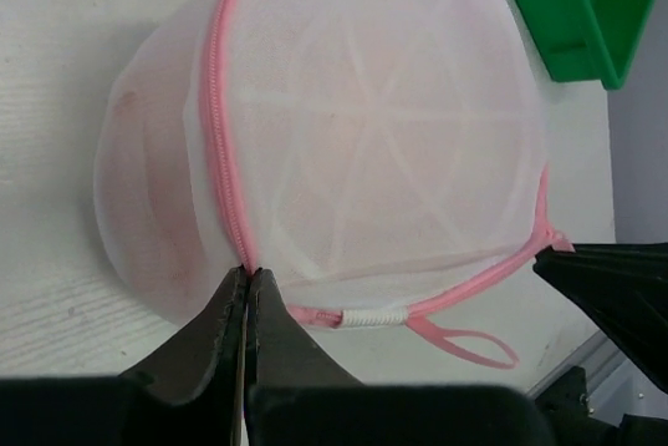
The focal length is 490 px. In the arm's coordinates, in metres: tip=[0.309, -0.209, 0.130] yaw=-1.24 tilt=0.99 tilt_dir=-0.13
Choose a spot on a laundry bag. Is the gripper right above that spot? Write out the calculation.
Laundry bag: pixel (327, 123)
Spot straight below the gripper: (154, 246)
Offset right in the image ≈ 0.030 m
Offset up in the image ≈ 0.049 m
Image right, in the arm's axes = (cos(yaw), sin(yaw)) = (cos(-1.24), sin(-1.24)) = (0.325, -0.946)
Image up, in the arm's axes = (-sin(yaw), cos(yaw)) = (0.946, 0.325)
Move = offset right * image right + offset up * image up = 0.030 * (0.325, -0.946) + 0.049 * (0.946, 0.325) = (0.056, -0.012) m
New position = tip + move = (0.309, -0.209) + (0.056, -0.012) = (0.365, -0.221) m
Length of the move = sqrt(0.056^2 + (-0.012)^2) = 0.057 m
Lined up (within 0.02 m)? 0.057 >= 0.02, so no
